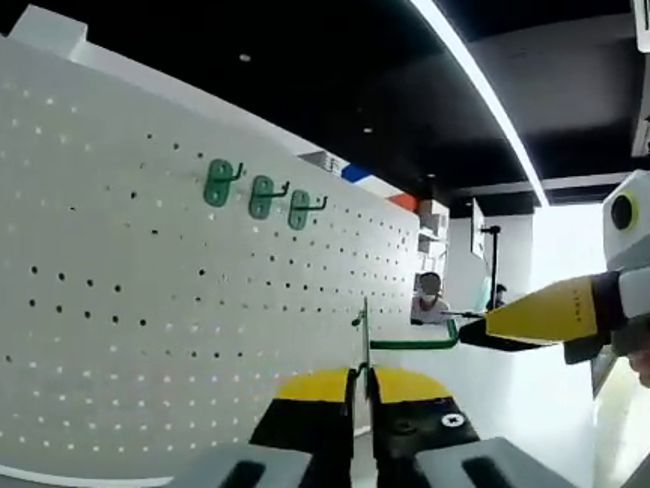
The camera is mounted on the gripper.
How far is the point at [578, 48] from me, looking through this camera (m)? Leave out the unit.
=> 1.61
What's the depth of the point at [92, 137] in this frame (m)? Leave out the unit.
=> 0.20
Estimate, in the real 3D scene, the distance from the point at [524, 262] to the point at [483, 65]. Answer in m. Leave out the unit.
=> 3.96
Please estimate how far the point at [468, 107] lies from the point at [452, 422]. Answer in m. Leave out the unit.
=> 3.52
For this image, determine the depth of the point at [468, 107]. Answer in m. Leave out the unit.
=> 2.90
